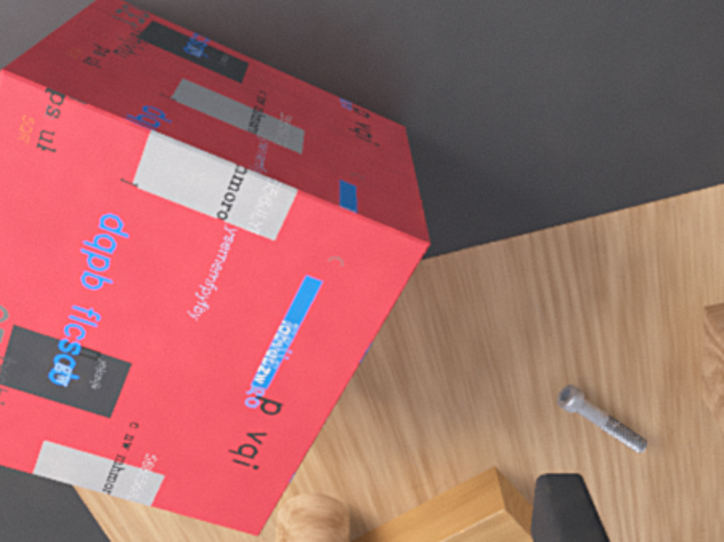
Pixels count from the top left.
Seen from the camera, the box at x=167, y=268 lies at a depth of 21 centimeters.
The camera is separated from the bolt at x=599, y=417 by 36 centimeters.
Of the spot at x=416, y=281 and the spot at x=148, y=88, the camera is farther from the spot at x=416, y=281.
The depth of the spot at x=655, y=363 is 36 centimeters.
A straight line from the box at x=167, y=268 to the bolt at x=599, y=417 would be 24 centimeters long.
